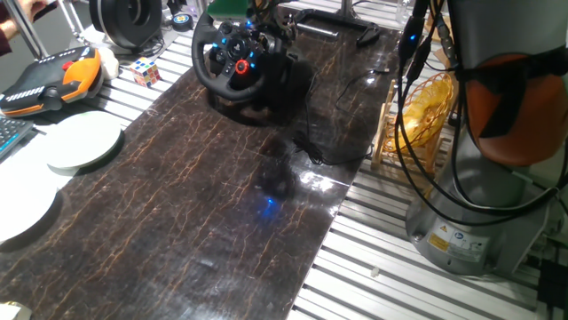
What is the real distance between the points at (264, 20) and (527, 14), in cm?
49.2
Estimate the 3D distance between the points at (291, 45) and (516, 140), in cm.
56.8
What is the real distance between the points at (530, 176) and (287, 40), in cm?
56.6
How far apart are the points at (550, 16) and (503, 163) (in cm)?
17.1
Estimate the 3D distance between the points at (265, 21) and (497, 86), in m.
0.481
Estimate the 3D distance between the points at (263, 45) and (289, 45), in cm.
6.9
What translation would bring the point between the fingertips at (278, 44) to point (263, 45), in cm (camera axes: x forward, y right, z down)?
0.1, -3.5, 0.4
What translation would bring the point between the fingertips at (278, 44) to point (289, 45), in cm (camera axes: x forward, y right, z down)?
-2.8, 2.6, 1.2
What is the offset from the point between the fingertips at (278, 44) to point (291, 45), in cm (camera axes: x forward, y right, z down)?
-2.5, 3.1, 1.1
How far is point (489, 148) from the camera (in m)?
0.502
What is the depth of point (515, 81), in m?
0.458
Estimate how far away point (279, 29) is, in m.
0.881
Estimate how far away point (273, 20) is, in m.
0.829
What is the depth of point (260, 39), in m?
0.933
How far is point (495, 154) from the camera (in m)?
0.500
